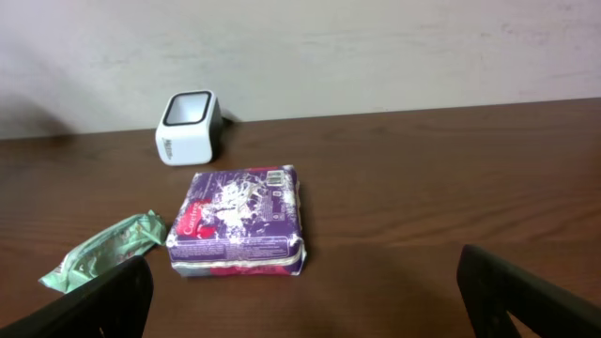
How much left-right adjustment before the fingers are lined up with the green packet @ <130, 238>? A rough figure will do. Tell me briefly.
Answer:
Should be 0.19 m to the left.
How far does the hand need to go straight ahead to be even with the white barcode scanner @ <191, 126>? A rough figure will do. Tell me briefly.
Answer:
0.38 m or so.
With respect to the gripper, is the white barcode scanner @ <191, 126> located on the left or on the right? Tell me briefly.
Answer:
Should be left.
